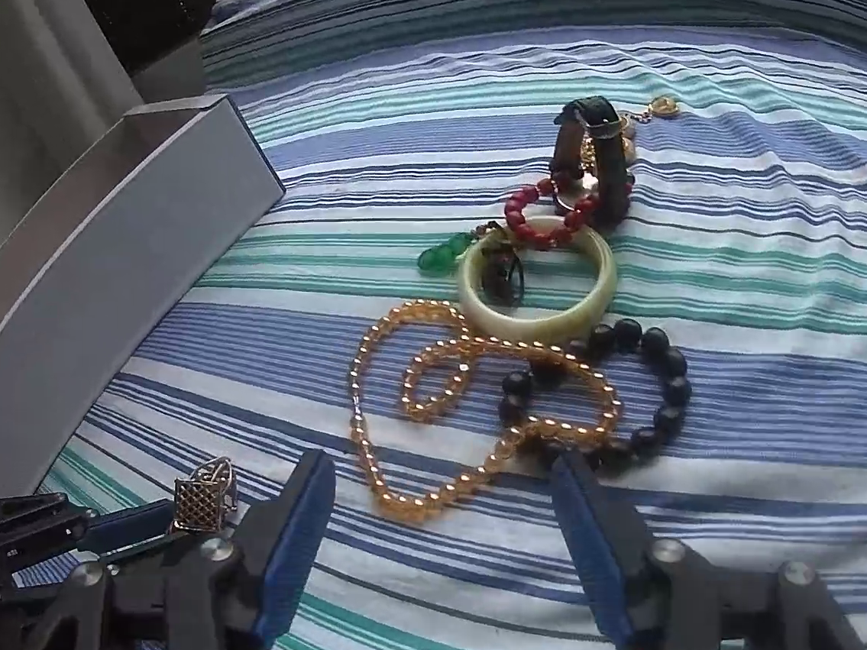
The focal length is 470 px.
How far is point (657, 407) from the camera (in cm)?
17.7
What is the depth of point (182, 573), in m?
0.067
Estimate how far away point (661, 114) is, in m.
0.289
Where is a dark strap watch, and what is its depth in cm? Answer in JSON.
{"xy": [613, 174], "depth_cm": 21.3}
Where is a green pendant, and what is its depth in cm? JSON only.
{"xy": [441, 256], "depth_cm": 25.5}
